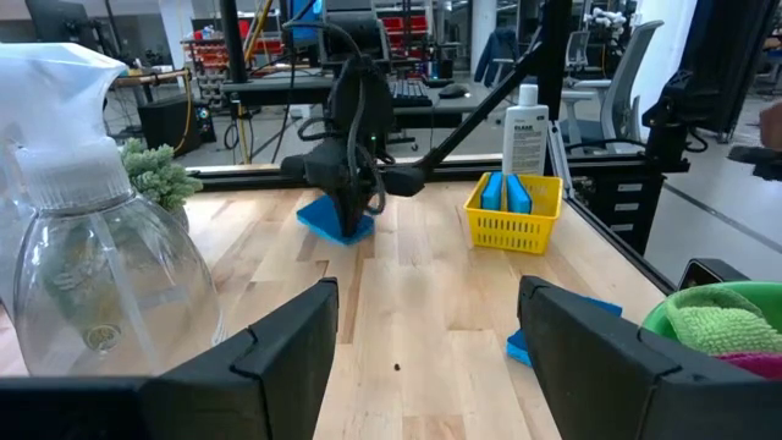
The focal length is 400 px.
### Relative to the green bowl seen at (761, 292), where is the pink cloth seen at (759, 362) along the camera's left/right, up/down and forward/back axes? Use cm.
5.3 centimeters left, 1.5 centimeters down, 5.5 centimeters back

### As seen in the picture, which way should the gripper move horizontally to make room between itself and the green cloth seen at (721, 325)?
left

